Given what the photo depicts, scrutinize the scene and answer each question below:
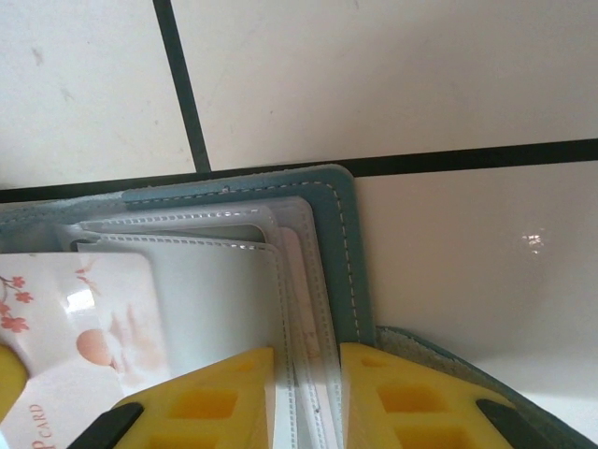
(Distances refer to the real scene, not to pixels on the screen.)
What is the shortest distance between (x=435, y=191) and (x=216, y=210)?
0.157 feet

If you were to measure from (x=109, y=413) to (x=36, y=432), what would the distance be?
0.087m

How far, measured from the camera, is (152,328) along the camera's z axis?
0.095 m

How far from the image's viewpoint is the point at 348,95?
7.1 centimetres

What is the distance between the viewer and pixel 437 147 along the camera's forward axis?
0.071 meters

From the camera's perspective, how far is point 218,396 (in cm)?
7.0

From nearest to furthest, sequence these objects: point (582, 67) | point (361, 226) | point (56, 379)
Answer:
point (582, 67) < point (361, 226) < point (56, 379)

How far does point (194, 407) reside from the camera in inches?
2.77

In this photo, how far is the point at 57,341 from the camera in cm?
10.0

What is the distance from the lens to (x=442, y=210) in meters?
0.075

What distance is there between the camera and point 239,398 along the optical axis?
0.214 ft

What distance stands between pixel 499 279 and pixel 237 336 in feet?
0.201

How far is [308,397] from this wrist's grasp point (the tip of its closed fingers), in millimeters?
9

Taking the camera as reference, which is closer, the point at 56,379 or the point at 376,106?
the point at 376,106

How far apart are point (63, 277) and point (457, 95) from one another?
10.0 cm

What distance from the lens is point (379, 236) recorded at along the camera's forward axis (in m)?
0.081

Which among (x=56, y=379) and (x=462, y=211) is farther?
(x=56, y=379)

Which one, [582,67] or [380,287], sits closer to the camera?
[582,67]

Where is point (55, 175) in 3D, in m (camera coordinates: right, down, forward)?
(-0.065, -0.014, 0.098)

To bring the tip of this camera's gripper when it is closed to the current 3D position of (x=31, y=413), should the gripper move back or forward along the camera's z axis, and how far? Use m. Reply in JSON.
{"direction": "forward", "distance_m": 0.022}

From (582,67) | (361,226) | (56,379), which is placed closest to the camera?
(582,67)

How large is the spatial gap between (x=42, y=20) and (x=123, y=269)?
0.058 metres

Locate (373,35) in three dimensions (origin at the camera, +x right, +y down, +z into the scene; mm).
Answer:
(13, -35, 66)

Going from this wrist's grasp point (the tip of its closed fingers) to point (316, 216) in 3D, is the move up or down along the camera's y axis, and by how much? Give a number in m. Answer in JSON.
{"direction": "up", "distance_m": 0.037}

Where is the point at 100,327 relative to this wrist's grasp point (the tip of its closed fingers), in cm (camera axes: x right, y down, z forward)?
(-5.5, -0.8, 0.4)

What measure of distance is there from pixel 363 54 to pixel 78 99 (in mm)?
67

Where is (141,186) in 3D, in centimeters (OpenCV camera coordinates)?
(-3.9, -1.0, 9.2)
